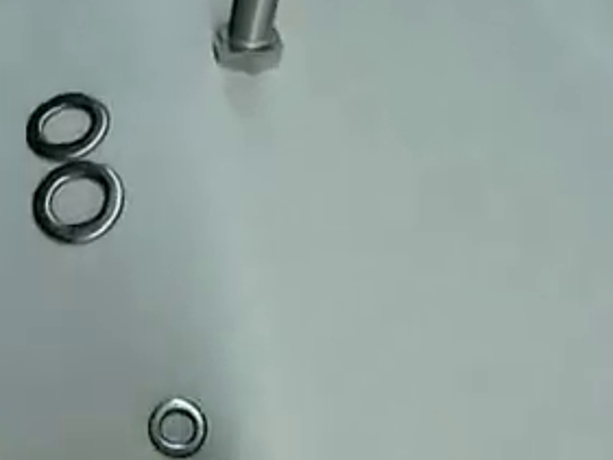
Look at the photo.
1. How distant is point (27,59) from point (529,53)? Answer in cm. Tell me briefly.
32.5 cm
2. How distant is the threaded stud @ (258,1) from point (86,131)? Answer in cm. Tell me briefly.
9.2 cm
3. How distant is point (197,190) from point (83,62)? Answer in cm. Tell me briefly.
9.2 cm
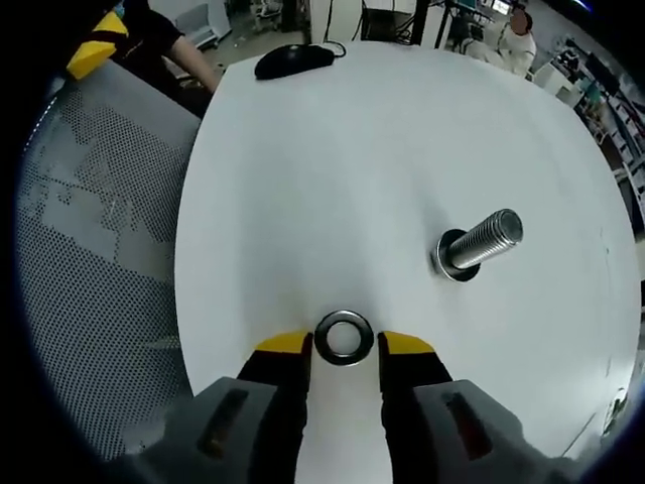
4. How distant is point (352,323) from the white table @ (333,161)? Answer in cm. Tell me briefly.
12.3 cm
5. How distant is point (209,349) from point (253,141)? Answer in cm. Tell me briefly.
18.5 cm
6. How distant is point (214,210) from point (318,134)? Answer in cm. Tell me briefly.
11.4 cm
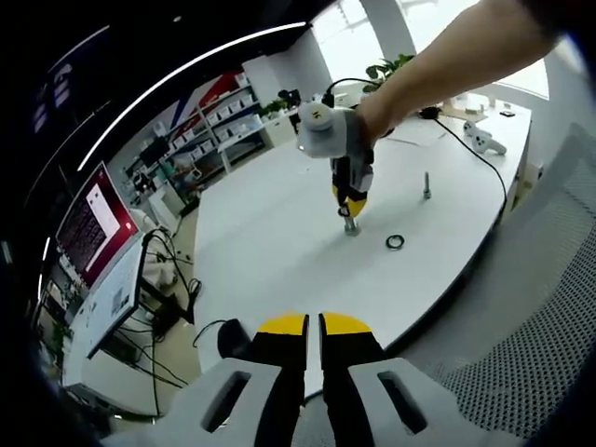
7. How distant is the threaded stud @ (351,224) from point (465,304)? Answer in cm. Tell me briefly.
25.8 cm
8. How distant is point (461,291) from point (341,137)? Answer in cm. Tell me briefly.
28.6 cm
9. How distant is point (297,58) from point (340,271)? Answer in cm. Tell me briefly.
571.7 cm
